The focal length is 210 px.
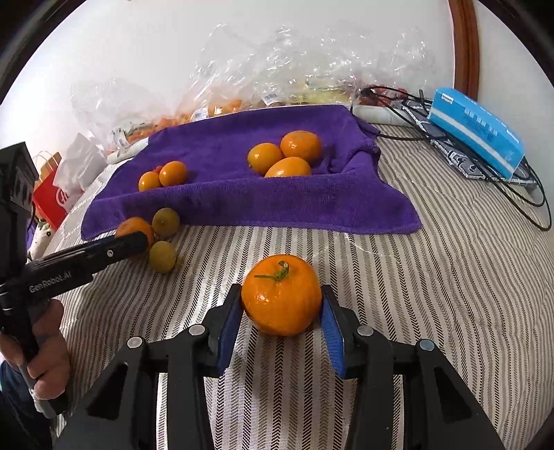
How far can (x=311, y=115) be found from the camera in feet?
0.912

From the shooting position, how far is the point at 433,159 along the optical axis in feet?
0.700

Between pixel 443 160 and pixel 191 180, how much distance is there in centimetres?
32.6

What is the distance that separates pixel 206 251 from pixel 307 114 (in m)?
0.245

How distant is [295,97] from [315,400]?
38.1 centimetres

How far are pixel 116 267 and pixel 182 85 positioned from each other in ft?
1.404

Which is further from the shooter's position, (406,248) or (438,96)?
(438,96)

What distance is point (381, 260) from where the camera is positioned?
0.447 ft

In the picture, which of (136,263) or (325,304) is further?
(136,263)

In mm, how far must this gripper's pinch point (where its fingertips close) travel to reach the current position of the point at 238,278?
35

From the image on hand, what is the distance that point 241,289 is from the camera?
112 mm

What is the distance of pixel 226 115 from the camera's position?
303mm

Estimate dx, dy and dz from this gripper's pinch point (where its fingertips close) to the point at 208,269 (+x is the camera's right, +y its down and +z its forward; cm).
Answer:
(-5.5, -1.1, 2.4)

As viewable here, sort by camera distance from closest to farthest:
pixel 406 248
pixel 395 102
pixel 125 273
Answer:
pixel 406 248 < pixel 125 273 < pixel 395 102

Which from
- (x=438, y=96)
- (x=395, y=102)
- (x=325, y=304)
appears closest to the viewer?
(x=325, y=304)

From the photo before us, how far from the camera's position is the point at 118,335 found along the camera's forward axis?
0.391 ft

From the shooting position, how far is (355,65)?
260mm

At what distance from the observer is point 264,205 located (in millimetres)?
162

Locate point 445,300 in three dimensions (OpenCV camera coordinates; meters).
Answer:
(0.110, 0.043, 0.106)

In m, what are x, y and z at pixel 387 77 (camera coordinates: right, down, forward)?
(0.204, -0.304, 0.287)

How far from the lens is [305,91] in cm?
29.6

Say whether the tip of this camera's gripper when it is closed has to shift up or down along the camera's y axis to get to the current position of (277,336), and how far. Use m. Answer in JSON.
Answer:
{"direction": "down", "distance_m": 0.021}

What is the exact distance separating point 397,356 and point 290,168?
151 millimetres

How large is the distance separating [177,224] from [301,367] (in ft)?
0.524

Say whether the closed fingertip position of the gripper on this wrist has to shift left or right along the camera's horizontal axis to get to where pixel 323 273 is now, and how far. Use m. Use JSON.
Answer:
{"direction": "right", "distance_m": 0.027}

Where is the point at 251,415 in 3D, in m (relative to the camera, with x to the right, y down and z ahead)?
(-0.016, 0.096, 0.083)

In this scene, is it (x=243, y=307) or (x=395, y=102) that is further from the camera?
(x=395, y=102)
